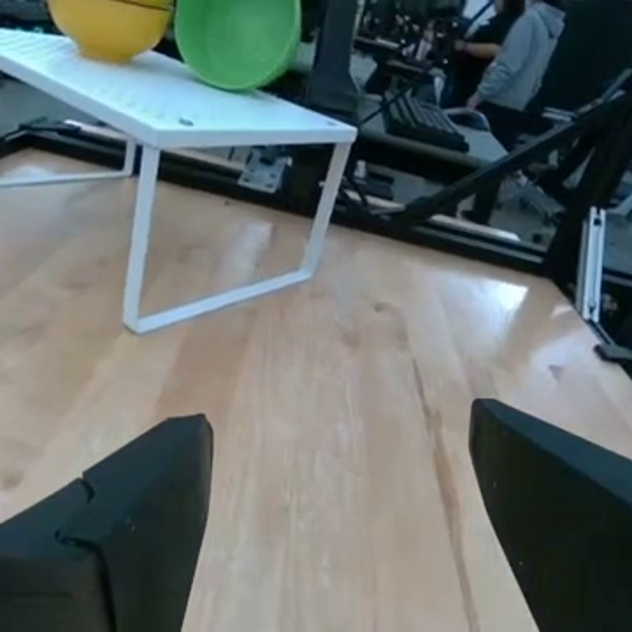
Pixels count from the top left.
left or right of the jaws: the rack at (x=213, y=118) Left, as far as I can tell.
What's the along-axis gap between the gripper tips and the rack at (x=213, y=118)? 34.2 cm ahead.
